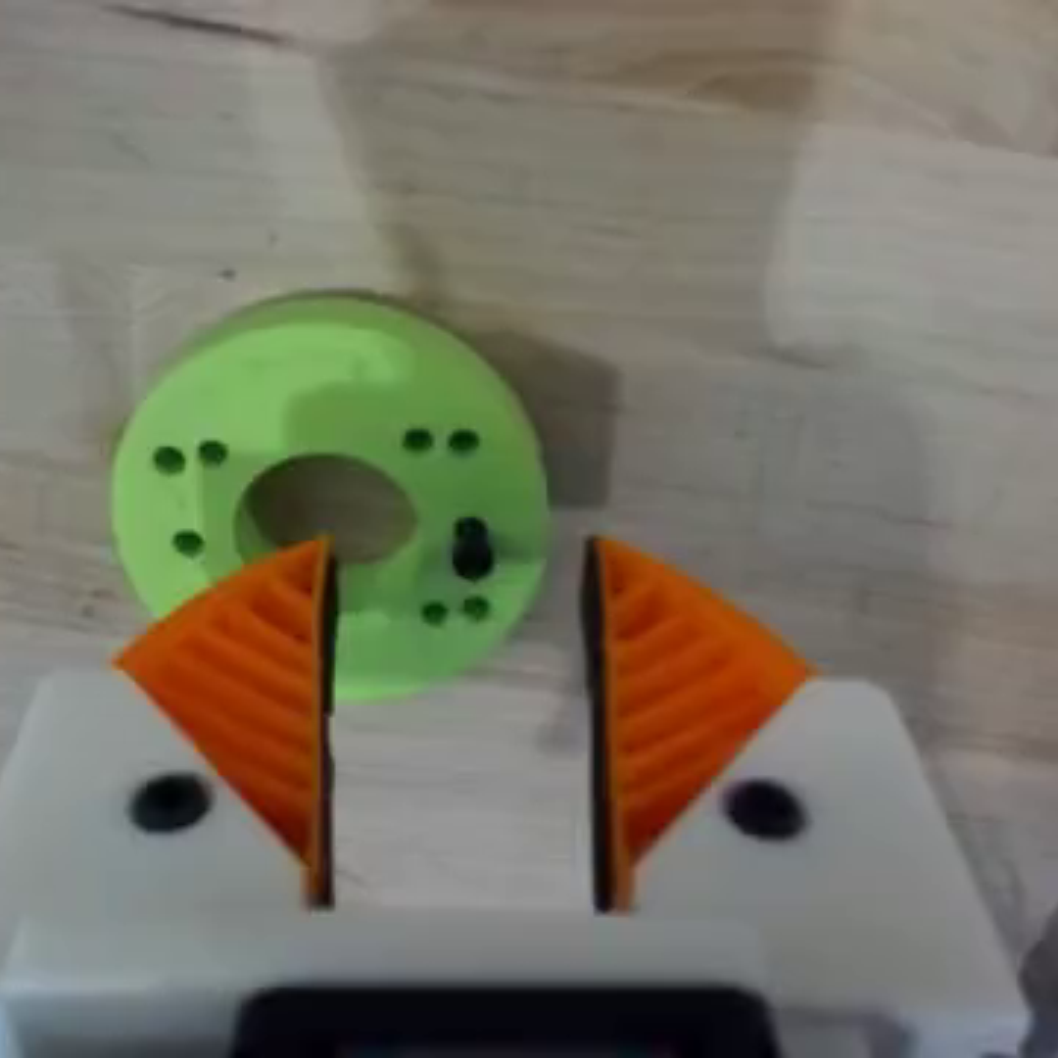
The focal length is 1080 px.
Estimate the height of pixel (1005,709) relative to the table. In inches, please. 0.0 inches
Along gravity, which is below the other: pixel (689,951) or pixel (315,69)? pixel (315,69)
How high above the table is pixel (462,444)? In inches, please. 0.6 inches
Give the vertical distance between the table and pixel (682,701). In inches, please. 4.6 inches
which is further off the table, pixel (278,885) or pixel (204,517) pixel (278,885)
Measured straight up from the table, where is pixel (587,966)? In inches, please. 6.0 inches
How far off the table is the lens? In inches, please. 8.0 inches
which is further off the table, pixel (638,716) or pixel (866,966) pixel (866,966)
